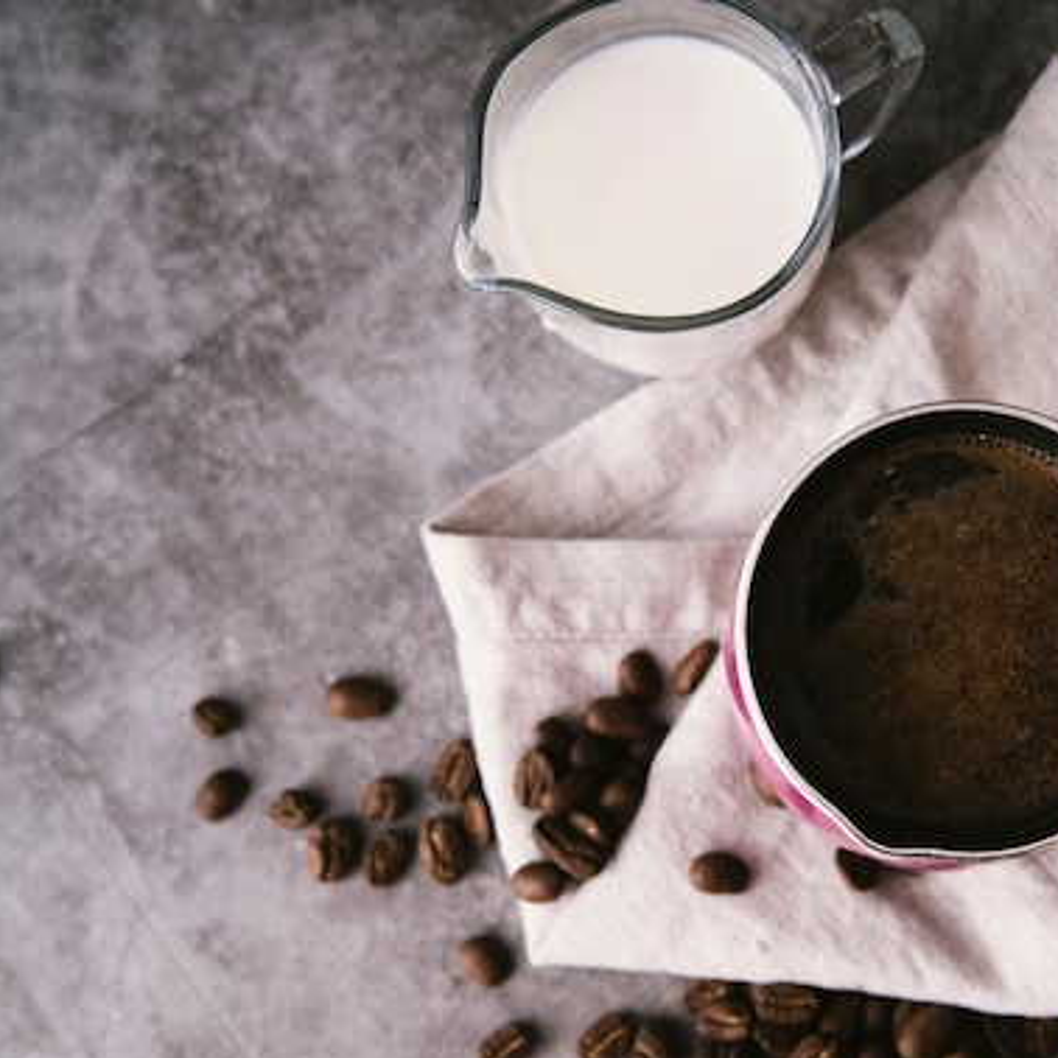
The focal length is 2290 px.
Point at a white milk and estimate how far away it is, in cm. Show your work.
Location: (661, 177)
Opposite edges: (505, 200), (821, 155)
Span in the image = sqrt((821 - 505)**2 + (200 - 155)**2) = 319 px
Physical span ~ 6.5 cm
Distance from the camera = focal length * physical span / span in the image = 2290 * 6.5 / 319 = 46.7 cm
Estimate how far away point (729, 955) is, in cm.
49.8
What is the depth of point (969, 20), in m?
0.53
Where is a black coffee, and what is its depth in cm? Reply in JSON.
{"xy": [961, 639], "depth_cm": 44.3}
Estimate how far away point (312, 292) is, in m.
0.53
